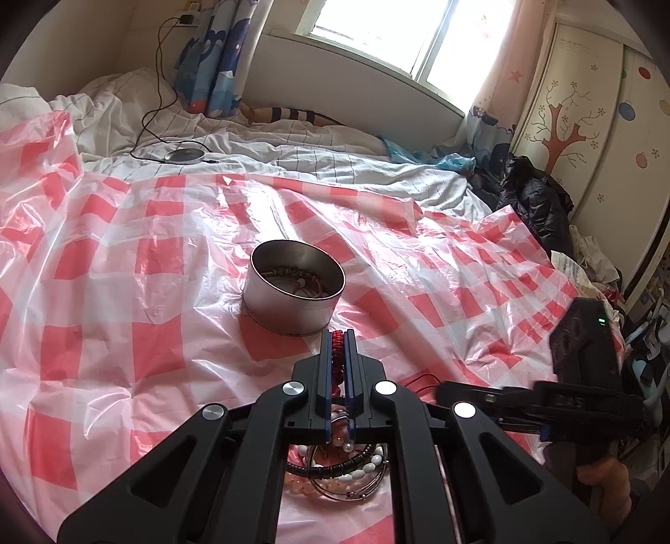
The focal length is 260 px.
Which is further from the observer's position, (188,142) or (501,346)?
(188,142)

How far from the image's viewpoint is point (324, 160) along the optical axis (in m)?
0.704

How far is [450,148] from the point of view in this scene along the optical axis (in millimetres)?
1187

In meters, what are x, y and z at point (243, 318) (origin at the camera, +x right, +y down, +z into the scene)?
(-0.085, 0.043, 0.233)

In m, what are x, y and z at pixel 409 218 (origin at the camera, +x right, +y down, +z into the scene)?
(0.172, -0.121, 0.556)

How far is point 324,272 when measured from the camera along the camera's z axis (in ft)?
0.945

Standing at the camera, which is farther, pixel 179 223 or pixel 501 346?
pixel 501 346

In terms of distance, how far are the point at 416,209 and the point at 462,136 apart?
954 millimetres

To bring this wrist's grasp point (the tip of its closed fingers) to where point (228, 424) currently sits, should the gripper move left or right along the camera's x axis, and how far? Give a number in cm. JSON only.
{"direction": "left", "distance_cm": 3.1}

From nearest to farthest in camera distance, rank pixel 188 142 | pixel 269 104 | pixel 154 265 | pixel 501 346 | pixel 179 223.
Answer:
pixel 154 265 → pixel 179 223 → pixel 501 346 → pixel 188 142 → pixel 269 104

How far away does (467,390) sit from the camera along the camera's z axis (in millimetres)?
137

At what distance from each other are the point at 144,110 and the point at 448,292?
87.4 centimetres

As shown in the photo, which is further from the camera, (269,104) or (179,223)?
(269,104)

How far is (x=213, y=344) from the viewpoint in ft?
0.632

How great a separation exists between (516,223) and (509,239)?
0.235 ft

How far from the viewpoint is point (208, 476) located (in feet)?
0.140

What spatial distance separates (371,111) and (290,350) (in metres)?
1.157

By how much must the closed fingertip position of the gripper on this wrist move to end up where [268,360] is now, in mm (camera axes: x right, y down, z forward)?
(-55, 40, 75)

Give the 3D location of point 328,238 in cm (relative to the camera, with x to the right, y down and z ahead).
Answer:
(-0.6, -4.8, 36.7)

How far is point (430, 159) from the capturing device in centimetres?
120.3

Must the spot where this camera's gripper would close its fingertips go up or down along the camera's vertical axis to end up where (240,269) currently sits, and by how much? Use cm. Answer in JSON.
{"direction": "up", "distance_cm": 3.8}

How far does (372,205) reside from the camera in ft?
1.720

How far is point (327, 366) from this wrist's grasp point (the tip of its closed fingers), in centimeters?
3.7

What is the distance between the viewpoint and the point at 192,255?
256 millimetres

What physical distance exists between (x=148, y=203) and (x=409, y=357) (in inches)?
15.84

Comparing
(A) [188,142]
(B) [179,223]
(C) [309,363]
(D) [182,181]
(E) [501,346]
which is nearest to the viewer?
(C) [309,363]

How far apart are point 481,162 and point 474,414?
143.0 centimetres
